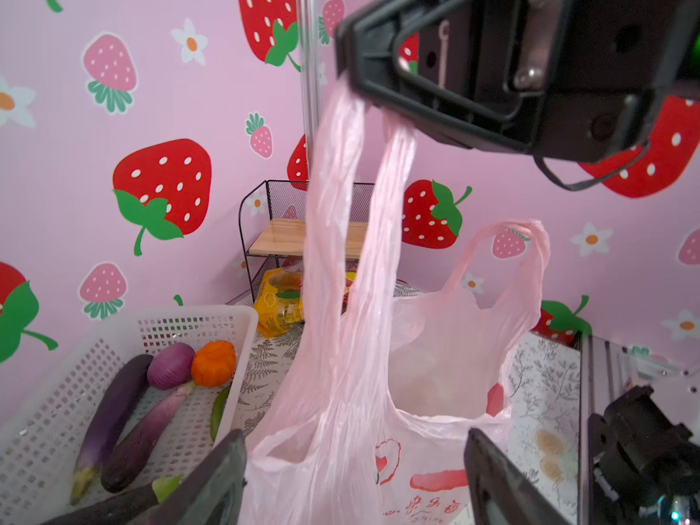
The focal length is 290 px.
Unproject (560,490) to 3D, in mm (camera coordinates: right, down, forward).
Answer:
(288, 291, 379)

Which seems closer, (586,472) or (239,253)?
(586,472)

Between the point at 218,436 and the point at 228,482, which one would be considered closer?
the point at 228,482

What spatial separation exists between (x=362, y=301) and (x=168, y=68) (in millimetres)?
612

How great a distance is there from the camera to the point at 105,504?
0.339 metres

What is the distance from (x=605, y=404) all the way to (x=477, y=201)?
418 mm

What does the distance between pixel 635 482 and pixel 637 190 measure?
0.414 m

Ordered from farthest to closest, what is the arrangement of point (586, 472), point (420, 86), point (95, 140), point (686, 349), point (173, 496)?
point (686, 349) → point (95, 140) → point (586, 472) → point (420, 86) → point (173, 496)

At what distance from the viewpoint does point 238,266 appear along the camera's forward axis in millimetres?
741

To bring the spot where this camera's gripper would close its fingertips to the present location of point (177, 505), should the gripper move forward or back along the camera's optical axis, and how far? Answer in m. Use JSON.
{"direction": "back", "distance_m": 0.029}

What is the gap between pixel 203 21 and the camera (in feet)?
1.789

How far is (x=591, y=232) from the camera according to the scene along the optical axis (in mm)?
542

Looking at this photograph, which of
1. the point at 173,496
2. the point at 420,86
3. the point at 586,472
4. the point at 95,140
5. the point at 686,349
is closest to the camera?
the point at 173,496

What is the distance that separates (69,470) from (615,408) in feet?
2.359

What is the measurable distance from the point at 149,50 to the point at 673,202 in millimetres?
875

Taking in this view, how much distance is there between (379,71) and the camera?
0.273ft

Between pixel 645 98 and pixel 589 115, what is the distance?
0.015m

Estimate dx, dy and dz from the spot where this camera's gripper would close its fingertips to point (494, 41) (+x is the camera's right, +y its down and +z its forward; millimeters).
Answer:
(48, -125, 10)

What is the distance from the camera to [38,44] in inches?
15.72

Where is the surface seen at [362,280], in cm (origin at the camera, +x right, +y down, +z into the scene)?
(0.4, 0.6, 10.2)

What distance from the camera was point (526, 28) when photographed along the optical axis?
99mm

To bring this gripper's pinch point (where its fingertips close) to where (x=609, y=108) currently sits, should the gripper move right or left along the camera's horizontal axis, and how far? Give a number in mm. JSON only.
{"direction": "right", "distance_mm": 83}

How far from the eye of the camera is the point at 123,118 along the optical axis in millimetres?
487

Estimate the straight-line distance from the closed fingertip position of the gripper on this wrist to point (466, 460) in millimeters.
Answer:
35

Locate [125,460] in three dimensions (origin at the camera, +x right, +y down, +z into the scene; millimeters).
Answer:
(-289, 238, 374)

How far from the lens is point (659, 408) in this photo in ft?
1.023

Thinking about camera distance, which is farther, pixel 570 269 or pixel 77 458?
pixel 570 269
